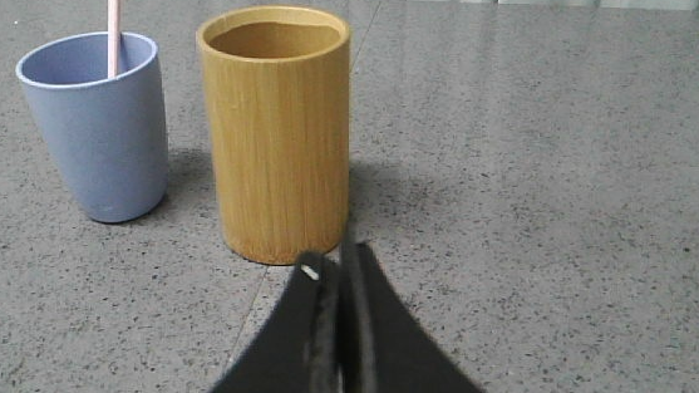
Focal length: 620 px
If a tool sweeps the blue cup leftward in the camera image, does the blue cup get closer to the bamboo cylinder at [266, 170]?
a: no b: yes
Answer: a
Suppose someone mistakenly exchanged the positions of the bamboo cylinder at [266, 170] and the blue cup. Would the bamboo cylinder at [266, 170] end up on the right or left of the blue cup from this camera's view?
a: left b: right
Answer: a
